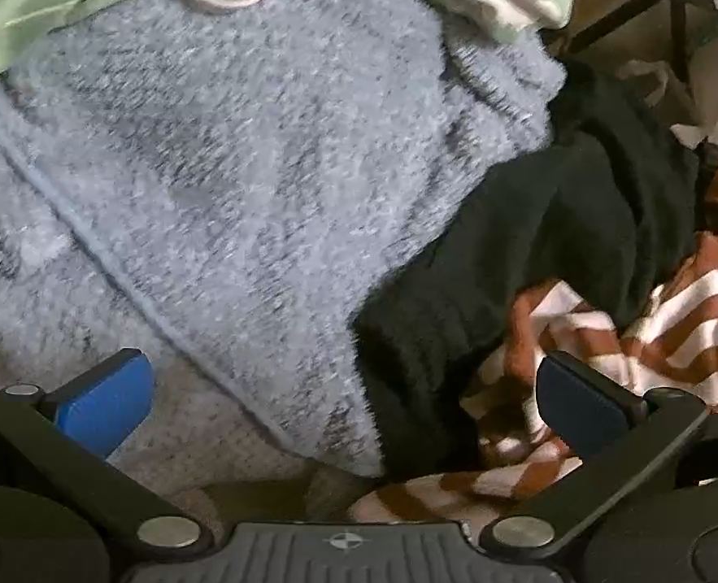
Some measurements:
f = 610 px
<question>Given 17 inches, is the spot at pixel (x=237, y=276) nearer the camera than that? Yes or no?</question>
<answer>yes</answer>
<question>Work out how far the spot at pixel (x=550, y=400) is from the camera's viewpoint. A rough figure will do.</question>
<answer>5 inches</answer>
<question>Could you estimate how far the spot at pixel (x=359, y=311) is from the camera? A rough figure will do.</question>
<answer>11 inches</answer>
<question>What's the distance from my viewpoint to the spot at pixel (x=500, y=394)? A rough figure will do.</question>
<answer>12 inches</answer>
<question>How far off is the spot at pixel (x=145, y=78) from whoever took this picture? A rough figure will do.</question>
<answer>8 inches</answer>
